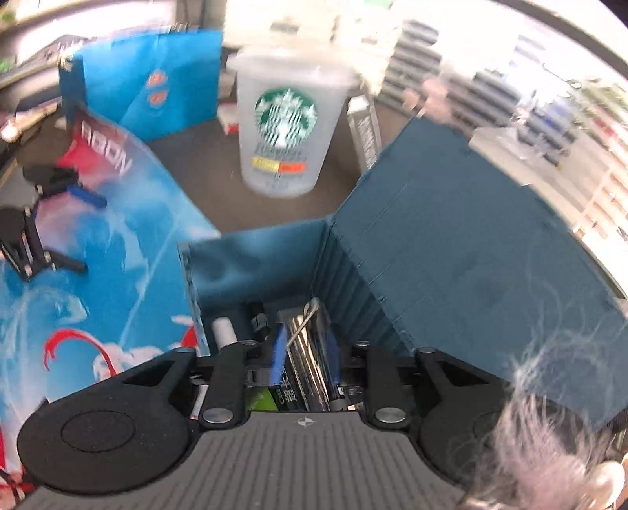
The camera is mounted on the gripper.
Seen from the camera, the spot at column 295, row 162 lies at a depth of 350 mm.
Relative to the camera, the spot at column 501, row 300 sits at a depth of 120 mm.
Of the two, the spot at column 388, row 131 and the spot at column 447, row 282, the farther is the spot at column 388, row 131.
The distance from the camera to the spot at column 124, row 122 exceeds that to the spot at column 324, row 241 by 168 mm.
Seen from the camera, the spot at column 353, row 334 lies at a depth of 210 mm.
The spot at column 324, row 241 and the spot at column 295, row 162 are 168 mm apart.
The spot at column 124, row 122 lies at a distance from the spot at column 353, row 334 of about 482 mm.
The spot at column 447, row 282 lies at a distance from the spot at column 501, row 300 of about 32 mm.
